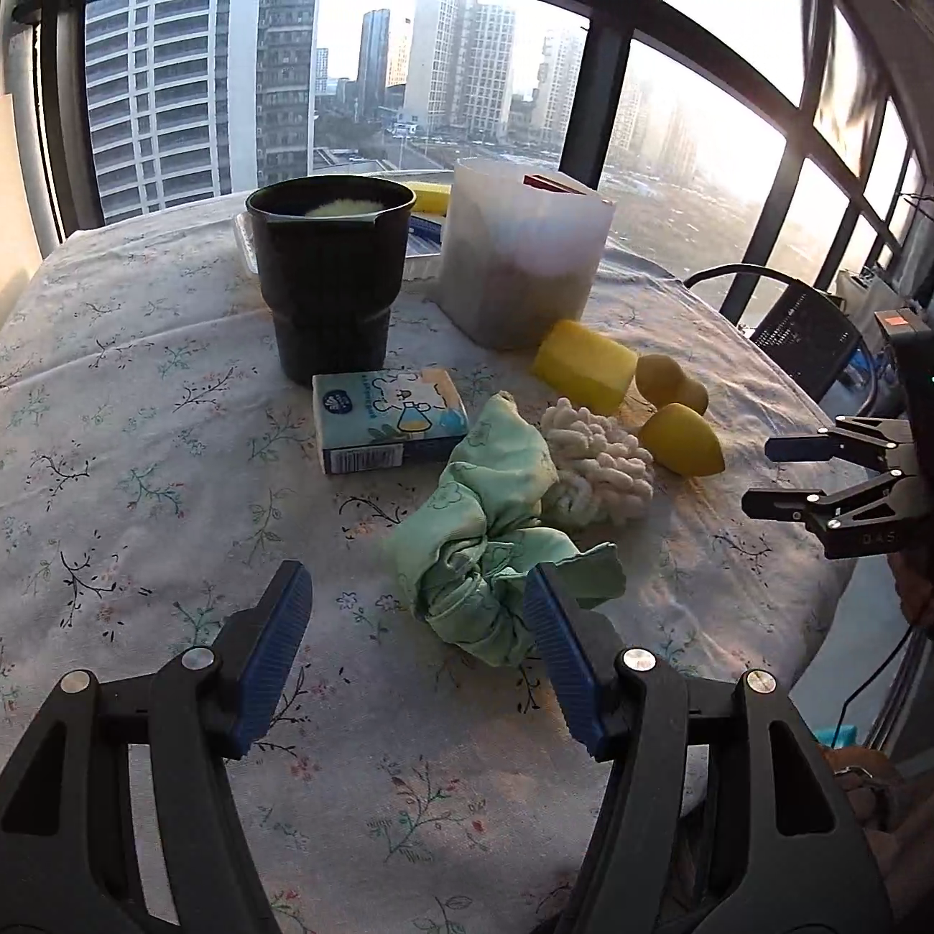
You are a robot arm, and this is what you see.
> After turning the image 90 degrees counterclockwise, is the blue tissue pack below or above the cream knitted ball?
below
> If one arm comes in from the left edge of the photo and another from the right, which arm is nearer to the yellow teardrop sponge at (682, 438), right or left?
right
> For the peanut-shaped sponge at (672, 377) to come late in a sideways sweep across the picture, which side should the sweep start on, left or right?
left
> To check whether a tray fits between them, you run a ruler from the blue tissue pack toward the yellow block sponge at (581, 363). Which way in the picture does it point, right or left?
right
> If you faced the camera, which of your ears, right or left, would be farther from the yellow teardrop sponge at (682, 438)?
right
